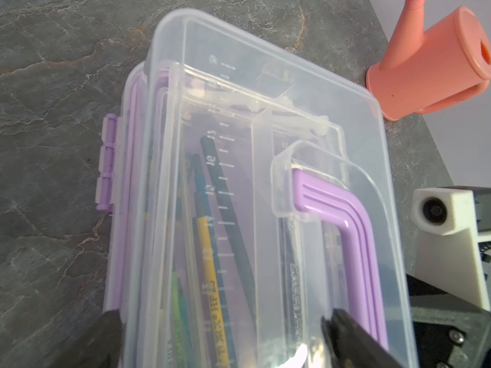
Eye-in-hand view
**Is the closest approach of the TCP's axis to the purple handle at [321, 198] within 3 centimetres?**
No

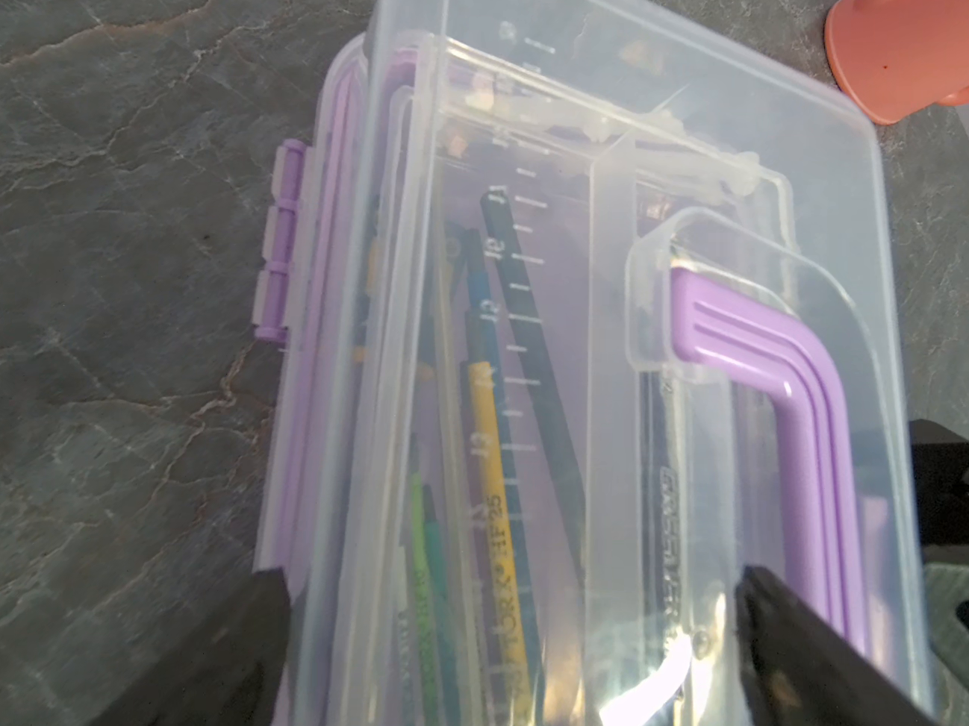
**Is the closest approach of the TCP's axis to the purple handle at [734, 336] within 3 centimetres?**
No

